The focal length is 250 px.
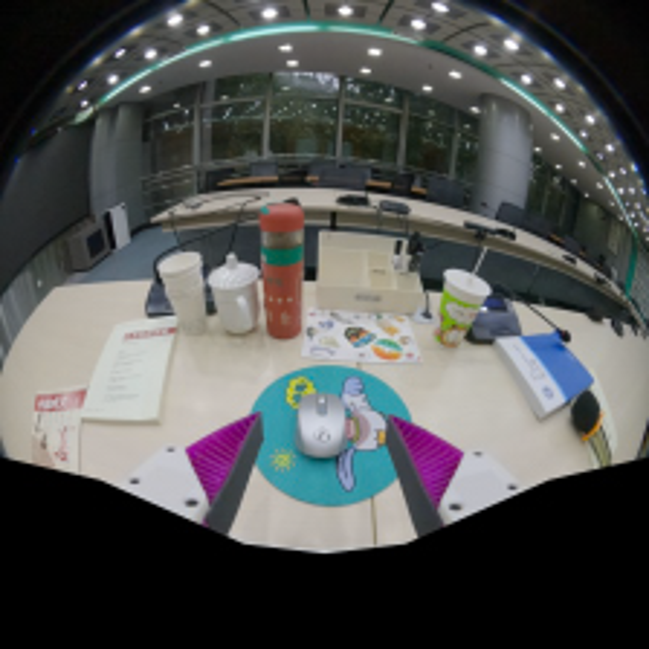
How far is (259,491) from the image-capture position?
0.767ft

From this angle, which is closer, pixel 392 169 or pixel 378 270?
pixel 378 270

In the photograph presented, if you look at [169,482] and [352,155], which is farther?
[352,155]

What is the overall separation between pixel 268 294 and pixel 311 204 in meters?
1.23

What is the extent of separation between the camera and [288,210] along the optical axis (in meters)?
0.33

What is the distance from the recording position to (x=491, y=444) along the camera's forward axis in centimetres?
28.0

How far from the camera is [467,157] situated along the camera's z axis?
4065 mm

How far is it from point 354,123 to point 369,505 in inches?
212.23

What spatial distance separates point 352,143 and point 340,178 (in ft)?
8.92

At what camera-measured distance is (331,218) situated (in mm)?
1462

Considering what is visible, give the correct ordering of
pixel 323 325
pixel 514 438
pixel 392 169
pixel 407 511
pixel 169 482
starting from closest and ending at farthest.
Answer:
pixel 169 482 < pixel 407 511 < pixel 514 438 < pixel 323 325 < pixel 392 169

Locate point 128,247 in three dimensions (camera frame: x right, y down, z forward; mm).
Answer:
(-3178, -1232, 3025)

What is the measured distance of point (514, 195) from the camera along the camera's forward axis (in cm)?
262.0

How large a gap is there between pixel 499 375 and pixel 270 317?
0.44m

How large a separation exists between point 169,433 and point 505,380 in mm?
567

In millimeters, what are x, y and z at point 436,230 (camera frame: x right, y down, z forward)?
(717, -603, 1449)

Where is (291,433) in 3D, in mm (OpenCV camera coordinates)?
(-43, 139, 301)

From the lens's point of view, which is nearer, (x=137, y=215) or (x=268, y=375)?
(x=268, y=375)

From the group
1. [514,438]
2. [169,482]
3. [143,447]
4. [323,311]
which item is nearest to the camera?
[169,482]

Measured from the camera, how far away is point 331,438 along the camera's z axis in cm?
26.2

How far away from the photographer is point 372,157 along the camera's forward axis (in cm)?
420.6

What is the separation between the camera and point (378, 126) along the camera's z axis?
375.8 cm

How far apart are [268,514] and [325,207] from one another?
149.7cm
